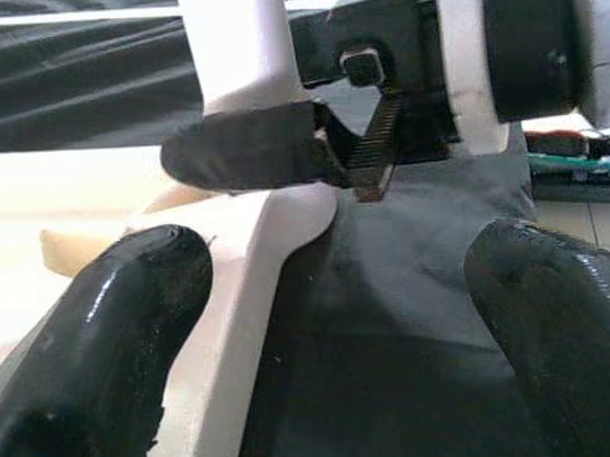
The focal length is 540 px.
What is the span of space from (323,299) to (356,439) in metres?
0.057

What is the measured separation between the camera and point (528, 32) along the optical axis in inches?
5.21

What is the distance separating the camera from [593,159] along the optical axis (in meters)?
0.883

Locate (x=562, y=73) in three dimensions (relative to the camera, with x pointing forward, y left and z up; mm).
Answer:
(132, -63, 38)

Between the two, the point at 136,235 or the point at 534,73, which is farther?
the point at 534,73

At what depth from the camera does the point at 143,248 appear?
0.082 meters

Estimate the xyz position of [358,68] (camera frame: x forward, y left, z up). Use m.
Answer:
(0.149, -0.015, 0.045)

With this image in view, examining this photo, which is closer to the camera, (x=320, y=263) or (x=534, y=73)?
(x=534, y=73)

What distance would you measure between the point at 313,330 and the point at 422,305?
0.040 meters

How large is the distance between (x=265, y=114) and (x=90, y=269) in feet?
0.270

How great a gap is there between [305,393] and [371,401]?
0.021 metres

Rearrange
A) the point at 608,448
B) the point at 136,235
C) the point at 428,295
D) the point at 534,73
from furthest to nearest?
the point at 428,295 → the point at 534,73 → the point at 136,235 → the point at 608,448

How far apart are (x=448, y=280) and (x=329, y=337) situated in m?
0.050

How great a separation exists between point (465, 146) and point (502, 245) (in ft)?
0.242

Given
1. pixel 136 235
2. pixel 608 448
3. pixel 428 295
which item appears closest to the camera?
pixel 608 448

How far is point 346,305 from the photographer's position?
0.657 ft

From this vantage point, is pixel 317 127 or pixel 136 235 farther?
pixel 317 127

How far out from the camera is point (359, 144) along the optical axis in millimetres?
148

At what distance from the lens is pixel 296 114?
0.141 m

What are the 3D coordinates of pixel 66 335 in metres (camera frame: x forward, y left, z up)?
(0.063, 0.028, -0.013)

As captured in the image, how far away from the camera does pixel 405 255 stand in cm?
21.5

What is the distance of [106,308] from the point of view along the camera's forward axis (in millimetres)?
67

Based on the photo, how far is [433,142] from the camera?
0.153 meters
